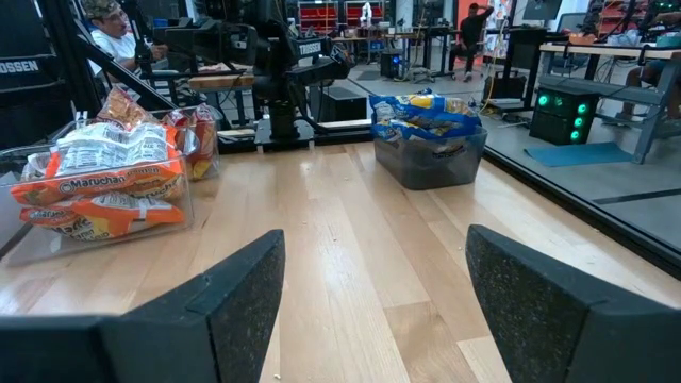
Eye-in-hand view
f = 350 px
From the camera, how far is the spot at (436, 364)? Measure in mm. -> 260 mm
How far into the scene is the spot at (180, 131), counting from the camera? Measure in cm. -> 50.7 cm
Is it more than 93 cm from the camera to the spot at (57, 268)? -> No
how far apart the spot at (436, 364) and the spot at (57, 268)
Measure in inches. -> 16.2 in
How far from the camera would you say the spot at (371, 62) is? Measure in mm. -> 5981 mm
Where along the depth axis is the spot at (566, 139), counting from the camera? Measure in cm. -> 315.8 cm
